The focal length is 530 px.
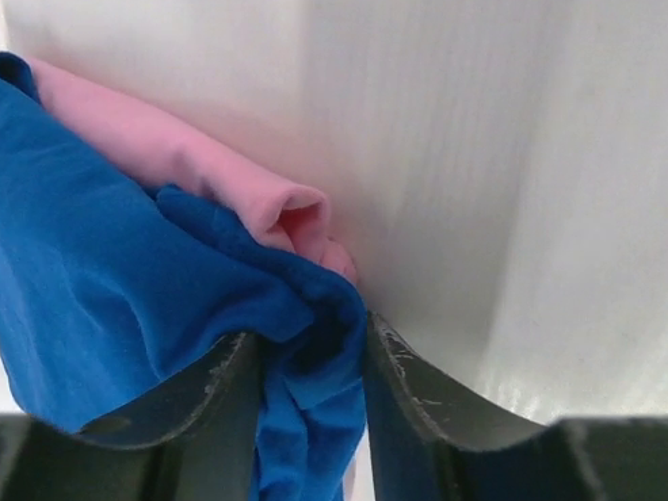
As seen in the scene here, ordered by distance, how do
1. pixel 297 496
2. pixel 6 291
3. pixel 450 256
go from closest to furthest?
pixel 450 256 → pixel 297 496 → pixel 6 291

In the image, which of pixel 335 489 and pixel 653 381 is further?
pixel 335 489

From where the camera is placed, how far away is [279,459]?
0.14 m

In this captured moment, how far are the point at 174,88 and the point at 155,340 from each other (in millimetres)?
94

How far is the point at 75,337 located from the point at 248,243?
2.68 inches

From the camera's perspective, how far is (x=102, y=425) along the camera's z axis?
0.07m

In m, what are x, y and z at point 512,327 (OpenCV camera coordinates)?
(0.040, 0.017, 0.118)

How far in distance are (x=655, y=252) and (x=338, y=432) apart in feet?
0.31

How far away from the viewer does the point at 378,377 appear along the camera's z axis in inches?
3.82

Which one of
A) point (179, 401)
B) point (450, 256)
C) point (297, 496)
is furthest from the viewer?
point (297, 496)

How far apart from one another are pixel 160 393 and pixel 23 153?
0.12 m

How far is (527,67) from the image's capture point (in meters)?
0.10

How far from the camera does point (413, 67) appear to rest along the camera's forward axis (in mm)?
112

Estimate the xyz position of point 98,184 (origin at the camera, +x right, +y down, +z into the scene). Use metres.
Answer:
(-0.071, -0.020, 0.156)

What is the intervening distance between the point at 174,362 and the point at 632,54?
0.11 m

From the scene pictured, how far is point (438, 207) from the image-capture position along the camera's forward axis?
0.12 metres

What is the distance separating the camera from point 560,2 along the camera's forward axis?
88mm

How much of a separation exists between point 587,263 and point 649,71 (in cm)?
3.5

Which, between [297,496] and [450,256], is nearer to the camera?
[450,256]

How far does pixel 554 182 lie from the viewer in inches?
3.90

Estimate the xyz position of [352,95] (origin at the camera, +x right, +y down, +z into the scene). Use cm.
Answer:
(0.5, -3.7, 12.6)

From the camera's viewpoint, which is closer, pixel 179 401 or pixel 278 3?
pixel 179 401

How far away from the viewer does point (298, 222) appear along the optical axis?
0.14m
